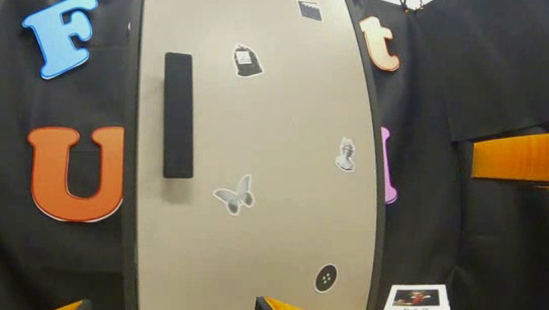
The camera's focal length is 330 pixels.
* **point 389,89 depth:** 1.12 meters
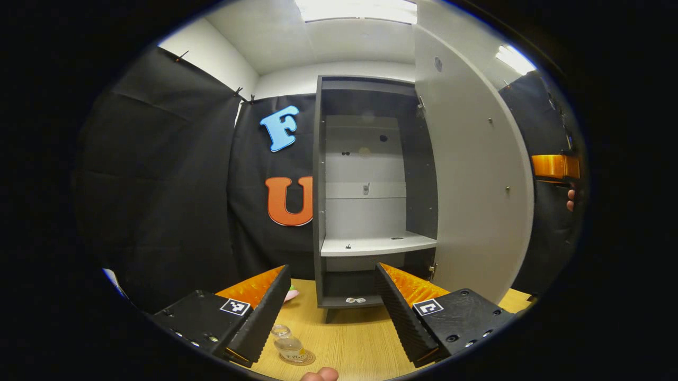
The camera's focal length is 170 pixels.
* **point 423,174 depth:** 0.52 meters
